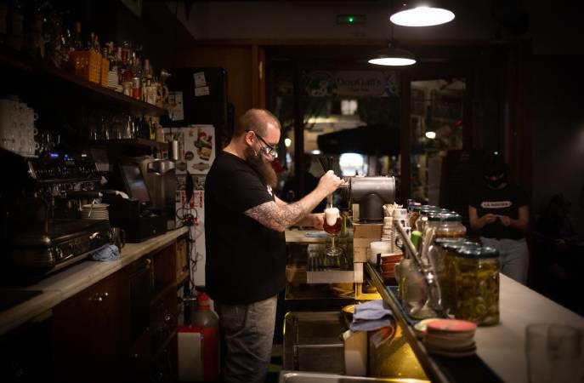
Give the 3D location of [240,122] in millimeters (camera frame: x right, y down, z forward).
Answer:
(-271, -363, 2814)

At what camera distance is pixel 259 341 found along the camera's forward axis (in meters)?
2.69

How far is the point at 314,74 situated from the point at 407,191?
1.79 meters

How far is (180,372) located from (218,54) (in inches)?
129

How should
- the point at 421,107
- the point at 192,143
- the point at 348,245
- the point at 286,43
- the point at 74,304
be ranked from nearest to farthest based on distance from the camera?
1. the point at 74,304
2. the point at 348,245
3. the point at 192,143
4. the point at 286,43
5. the point at 421,107

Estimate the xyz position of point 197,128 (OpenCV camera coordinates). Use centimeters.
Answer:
(-85, -57, 479)

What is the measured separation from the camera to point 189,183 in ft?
15.6

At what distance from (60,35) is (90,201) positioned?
102 centimetres

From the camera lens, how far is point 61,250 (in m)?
2.40

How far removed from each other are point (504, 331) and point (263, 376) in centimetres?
149

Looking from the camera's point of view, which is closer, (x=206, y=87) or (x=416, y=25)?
(x=416, y=25)

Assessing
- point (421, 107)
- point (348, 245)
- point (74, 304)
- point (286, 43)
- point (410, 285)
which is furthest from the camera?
point (421, 107)

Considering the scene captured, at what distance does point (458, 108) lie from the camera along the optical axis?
21.3 ft

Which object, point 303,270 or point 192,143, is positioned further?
point 192,143

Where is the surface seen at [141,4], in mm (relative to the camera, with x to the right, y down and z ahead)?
(-1190, -1475, 4195)

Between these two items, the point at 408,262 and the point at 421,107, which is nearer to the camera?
the point at 408,262

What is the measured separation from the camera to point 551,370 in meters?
1.20

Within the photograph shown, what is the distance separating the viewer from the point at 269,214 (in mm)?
2512

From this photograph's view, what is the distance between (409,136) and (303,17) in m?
1.81

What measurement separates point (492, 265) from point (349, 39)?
4522mm

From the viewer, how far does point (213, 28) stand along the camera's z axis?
5.69 metres

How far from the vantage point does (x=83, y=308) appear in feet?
8.00

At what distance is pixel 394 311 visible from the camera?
1.89 metres
